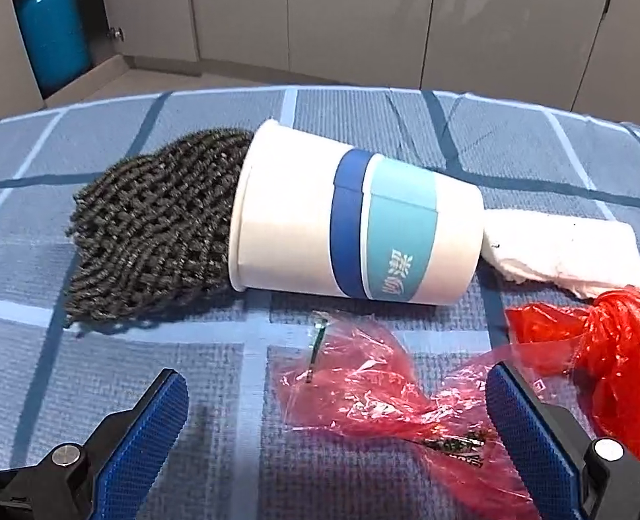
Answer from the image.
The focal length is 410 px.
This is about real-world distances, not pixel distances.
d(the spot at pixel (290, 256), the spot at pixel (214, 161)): 0.083m
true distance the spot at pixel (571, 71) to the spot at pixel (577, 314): 1.005m
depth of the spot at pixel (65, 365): 0.159m
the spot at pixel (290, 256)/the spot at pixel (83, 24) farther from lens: The spot at pixel (83, 24)
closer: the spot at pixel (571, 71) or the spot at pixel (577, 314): The spot at pixel (577, 314)
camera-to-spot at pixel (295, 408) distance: 0.139m
